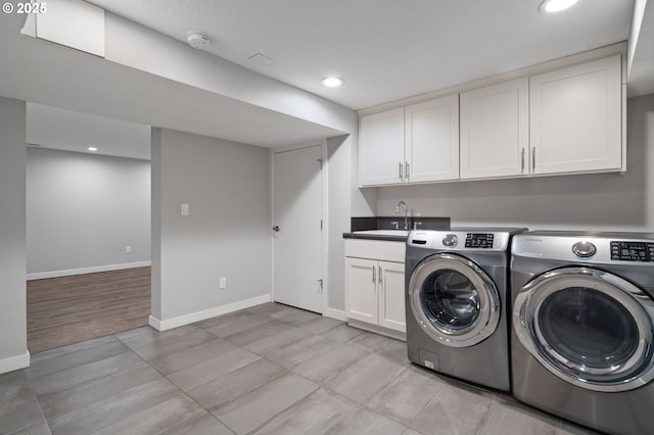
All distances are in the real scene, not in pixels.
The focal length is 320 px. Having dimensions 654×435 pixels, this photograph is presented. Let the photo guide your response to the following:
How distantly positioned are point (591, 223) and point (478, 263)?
43.1 inches

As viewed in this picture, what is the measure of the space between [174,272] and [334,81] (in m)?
2.39

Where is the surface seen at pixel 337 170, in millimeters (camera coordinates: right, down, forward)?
(115, -510, 3445)

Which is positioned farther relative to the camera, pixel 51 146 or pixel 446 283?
pixel 51 146

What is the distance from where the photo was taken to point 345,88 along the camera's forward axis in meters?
2.76

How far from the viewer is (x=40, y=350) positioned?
2693 millimetres

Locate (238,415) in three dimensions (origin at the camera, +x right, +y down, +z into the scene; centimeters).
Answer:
(-50, 112, 182)

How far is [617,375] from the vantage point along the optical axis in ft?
5.20

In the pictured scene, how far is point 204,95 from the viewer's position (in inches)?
87.5

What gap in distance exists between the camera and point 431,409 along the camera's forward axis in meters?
1.86

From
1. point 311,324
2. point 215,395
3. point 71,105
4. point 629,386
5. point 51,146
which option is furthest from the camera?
point 51,146

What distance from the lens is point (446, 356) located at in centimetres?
219

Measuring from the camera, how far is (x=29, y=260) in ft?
17.7

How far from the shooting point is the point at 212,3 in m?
1.64

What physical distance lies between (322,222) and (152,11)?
2.37m

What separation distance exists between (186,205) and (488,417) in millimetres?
3078

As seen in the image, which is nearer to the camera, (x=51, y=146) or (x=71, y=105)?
(x=71, y=105)

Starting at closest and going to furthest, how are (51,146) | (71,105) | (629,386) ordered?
(629,386)
(71,105)
(51,146)

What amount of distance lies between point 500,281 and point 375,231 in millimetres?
1544

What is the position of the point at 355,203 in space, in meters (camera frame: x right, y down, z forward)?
(0.29, -0.14, 3.37)

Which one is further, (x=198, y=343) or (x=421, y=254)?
(x=198, y=343)

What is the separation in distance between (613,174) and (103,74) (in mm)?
3434

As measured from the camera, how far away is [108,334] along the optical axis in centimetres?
306
